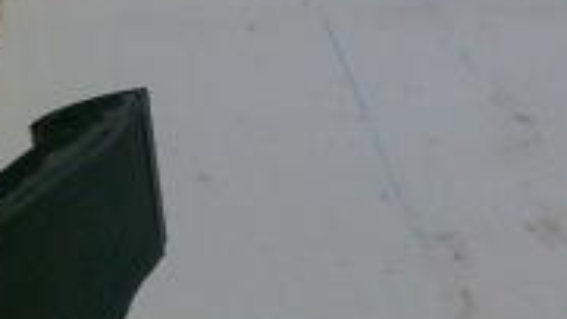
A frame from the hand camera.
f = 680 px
As far as I can tell, the spot at pixel (227, 17) is 0.30 meters from the camera.
The spot at pixel (415, 73) lies at a distance from the spot at pixel (227, 17) of about 0.09 meters.
In camera coordinates, the spot at pixel (499, 251) has a depth of 0.21 meters.
Looking at the spot at pixel (415, 73) and the spot at pixel (83, 317), the camera sits closer to the spot at pixel (83, 317).
The camera is separated from the spot at pixel (452, 114) by 0.26 meters.
Measured from the camera, the spot at pixel (543, 195) is 0.23 meters away.
The Euclidean distance from the spot at pixel (543, 195) to the spot at pixel (83, 317) measures 0.19 meters.
